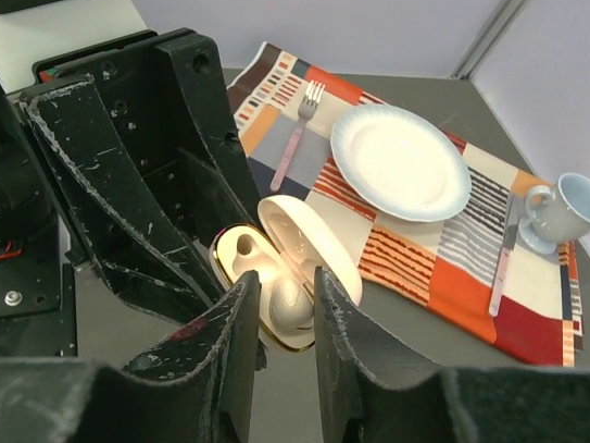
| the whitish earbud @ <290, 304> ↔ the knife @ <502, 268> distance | 50.9 centimetres |
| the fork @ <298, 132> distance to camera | 60.0 centimetres |
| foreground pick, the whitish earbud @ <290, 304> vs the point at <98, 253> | the whitish earbud @ <290, 304> |
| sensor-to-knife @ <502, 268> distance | 57.1 centimetres |
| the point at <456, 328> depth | 50.3 centimetres |
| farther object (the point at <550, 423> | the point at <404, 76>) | the point at <404, 76> |
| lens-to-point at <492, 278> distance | 55.8 centimetres |
